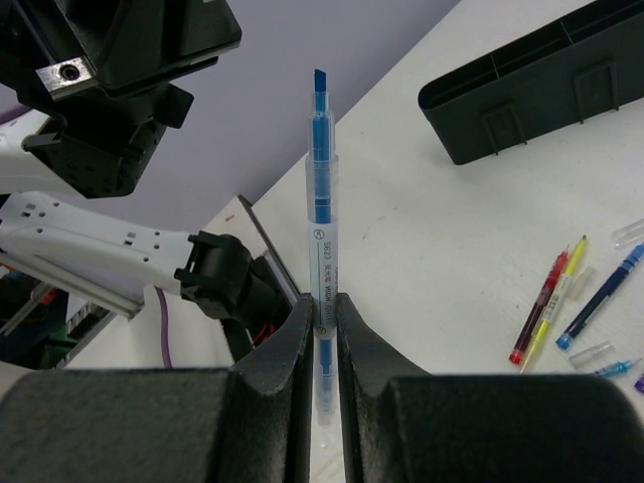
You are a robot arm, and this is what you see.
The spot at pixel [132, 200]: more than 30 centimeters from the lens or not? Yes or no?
Yes
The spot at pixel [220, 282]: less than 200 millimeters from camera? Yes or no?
No
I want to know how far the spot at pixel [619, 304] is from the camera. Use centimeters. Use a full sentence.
In camera coordinates, the spot at pixel [619, 304] has a depth of 32.6 centimeters.
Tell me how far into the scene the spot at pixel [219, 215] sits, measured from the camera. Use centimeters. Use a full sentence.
The depth of the spot at pixel [219, 215] is 76.1 centimeters.
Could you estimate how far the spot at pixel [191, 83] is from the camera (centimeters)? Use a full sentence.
Measured from the camera, the spot at pixel [191, 83] is 62.6 centimeters away.
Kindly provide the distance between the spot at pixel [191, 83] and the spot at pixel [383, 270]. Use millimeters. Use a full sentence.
The actual distance between the spot at pixel [191, 83] and the spot at pixel [383, 270] is close to 431 millimeters.
